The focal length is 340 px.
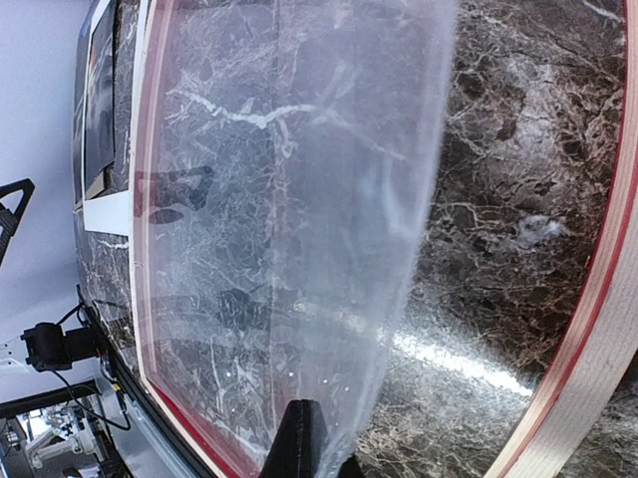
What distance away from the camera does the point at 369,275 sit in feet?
0.45

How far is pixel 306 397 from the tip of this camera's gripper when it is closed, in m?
0.09

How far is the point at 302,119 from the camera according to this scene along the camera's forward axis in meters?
0.15

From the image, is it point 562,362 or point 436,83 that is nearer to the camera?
point 562,362

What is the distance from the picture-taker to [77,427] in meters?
1.11

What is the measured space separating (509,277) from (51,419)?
1.56 m

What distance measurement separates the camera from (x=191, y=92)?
0.716 ft

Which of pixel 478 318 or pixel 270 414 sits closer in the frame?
pixel 478 318

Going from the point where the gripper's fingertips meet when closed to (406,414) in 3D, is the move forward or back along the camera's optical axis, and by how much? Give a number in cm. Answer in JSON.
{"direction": "forward", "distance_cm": 4.0}

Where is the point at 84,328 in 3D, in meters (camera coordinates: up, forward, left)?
(-0.174, 0.555, 0.444)

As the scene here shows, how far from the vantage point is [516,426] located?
9.9 centimetres

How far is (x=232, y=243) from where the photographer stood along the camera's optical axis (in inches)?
7.94

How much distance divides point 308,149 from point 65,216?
0.74 metres

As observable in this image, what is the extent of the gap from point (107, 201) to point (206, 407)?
0.972 ft

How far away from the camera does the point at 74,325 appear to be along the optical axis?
27.19 inches

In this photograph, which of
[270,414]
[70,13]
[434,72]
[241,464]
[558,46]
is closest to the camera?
[558,46]

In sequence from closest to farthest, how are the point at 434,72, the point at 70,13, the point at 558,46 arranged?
the point at 558,46 → the point at 434,72 → the point at 70,13

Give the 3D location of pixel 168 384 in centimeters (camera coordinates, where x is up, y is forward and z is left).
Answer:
(-15.4, 31.8, 14.9)

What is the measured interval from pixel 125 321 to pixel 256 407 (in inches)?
11.33

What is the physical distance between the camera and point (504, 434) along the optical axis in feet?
0.34

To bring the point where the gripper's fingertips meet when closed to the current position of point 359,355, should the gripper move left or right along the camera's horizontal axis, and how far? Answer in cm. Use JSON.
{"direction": "right", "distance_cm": 2.2}

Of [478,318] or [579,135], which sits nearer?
[579,135]

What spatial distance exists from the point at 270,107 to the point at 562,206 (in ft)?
0.46

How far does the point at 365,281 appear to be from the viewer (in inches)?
5.52

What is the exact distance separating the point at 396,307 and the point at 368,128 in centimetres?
7.2

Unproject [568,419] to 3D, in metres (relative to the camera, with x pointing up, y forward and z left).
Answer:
(-0.064, 0.085, -0.092)

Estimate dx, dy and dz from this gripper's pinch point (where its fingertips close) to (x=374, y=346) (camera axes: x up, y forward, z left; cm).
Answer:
(0.6, 4.7, -2.7)
